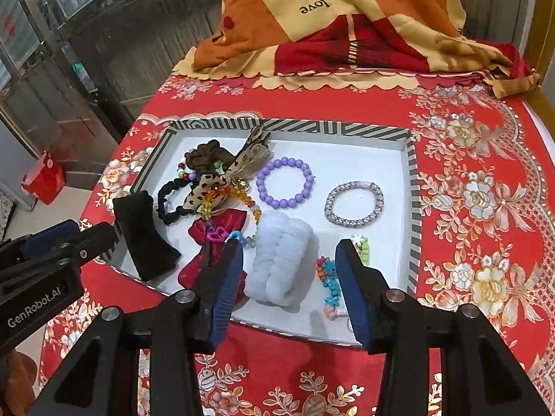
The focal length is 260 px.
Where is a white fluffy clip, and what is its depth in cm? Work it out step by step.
Position in the image: (281, 238)
Edge pixels: (255, 252), (300, 265)
Size in pixels = sqrt((300 - 255)**2 + (265 - 252)**2) = 47 px
Physical size ~ 4.0 cm
Distance from the camera = focal length * physical size / size in pixels = 260 * 4.0 / 47 = 22.1 cm
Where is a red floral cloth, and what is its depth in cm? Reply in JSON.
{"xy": [498, 230], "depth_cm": 21.3}
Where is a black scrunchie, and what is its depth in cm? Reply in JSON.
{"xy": [169, 219], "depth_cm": 28.8}
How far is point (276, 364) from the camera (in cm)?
19.1
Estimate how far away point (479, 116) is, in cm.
30.9
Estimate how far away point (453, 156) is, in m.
0.281
